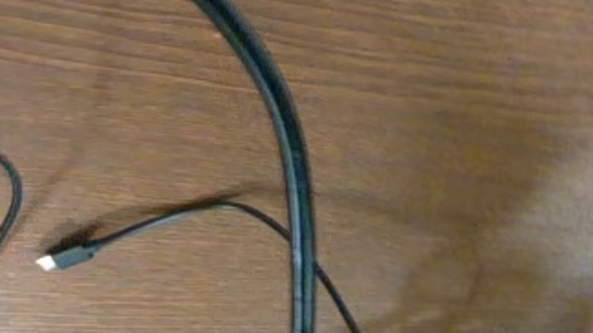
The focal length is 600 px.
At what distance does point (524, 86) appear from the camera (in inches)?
10.99

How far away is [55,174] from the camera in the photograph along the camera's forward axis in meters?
0.27

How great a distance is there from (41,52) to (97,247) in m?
0.09

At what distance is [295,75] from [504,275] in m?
0.15

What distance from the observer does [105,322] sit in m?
0.28

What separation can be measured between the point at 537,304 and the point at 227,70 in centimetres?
19.8

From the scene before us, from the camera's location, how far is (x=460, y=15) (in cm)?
27.0

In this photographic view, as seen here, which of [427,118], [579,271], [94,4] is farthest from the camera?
[579,271]

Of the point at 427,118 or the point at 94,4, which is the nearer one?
the point at 94,4

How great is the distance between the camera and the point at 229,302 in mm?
285

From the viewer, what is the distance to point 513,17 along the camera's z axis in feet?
0.89

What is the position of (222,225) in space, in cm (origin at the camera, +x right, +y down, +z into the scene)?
(-3.4, 2.8, 27.7)

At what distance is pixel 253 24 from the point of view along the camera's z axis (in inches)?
10.29

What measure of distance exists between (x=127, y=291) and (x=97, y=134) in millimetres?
74

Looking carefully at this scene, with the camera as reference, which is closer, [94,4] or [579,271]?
[94,4]

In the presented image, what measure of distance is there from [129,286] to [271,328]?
0.07 meters

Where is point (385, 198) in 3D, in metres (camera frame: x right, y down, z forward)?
(0.043, 0.016, 0.283)

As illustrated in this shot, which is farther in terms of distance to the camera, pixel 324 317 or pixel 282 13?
pixel 324 317

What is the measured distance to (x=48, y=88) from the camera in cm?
25.8

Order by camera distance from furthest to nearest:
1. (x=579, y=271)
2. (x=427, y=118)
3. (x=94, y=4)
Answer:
(x=579, y=271)
(x=427, y=118)
(x=94, y=4)

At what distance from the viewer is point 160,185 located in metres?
0.27

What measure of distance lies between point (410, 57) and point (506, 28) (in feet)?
0.15

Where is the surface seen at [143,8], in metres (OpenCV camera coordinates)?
(-0.063, -0.065, 0.256)
